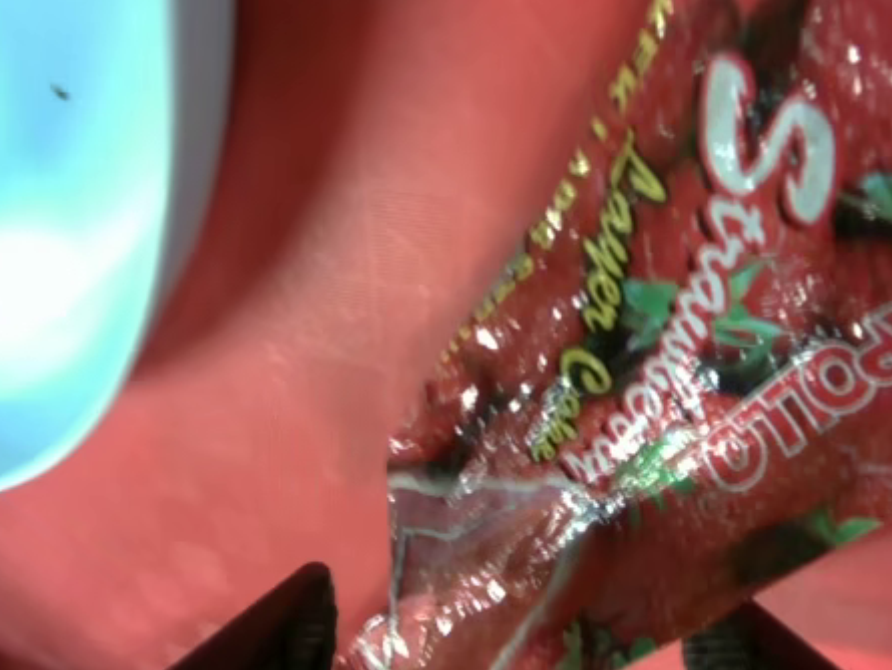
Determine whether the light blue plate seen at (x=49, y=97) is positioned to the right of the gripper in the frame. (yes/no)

no

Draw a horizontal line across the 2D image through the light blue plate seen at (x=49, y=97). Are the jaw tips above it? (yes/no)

no

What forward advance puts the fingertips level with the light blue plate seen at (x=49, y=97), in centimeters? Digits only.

1.5

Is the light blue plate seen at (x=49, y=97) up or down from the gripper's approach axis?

up

